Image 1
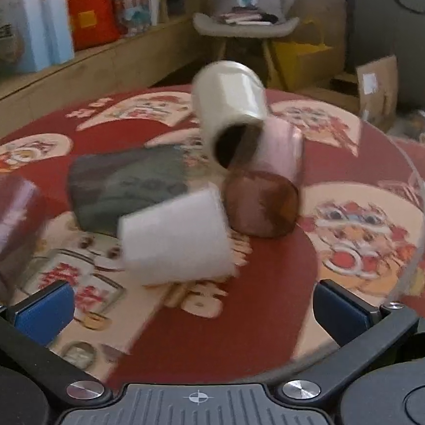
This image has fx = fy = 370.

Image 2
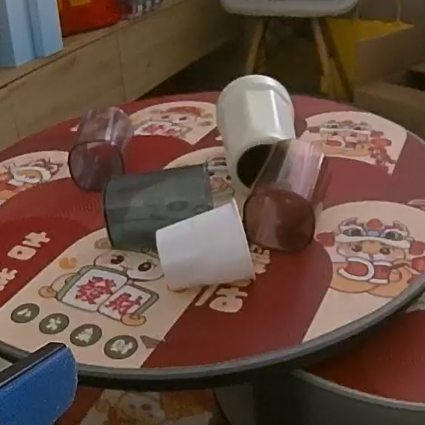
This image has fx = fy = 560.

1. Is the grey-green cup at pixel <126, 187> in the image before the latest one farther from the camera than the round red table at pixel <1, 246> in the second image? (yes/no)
No
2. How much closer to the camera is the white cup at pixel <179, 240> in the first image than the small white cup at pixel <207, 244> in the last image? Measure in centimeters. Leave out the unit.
18.5
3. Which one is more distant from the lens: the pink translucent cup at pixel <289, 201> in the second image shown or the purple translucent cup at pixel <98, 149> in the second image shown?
purple translucent cup
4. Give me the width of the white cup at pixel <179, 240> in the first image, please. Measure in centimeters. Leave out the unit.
6.9
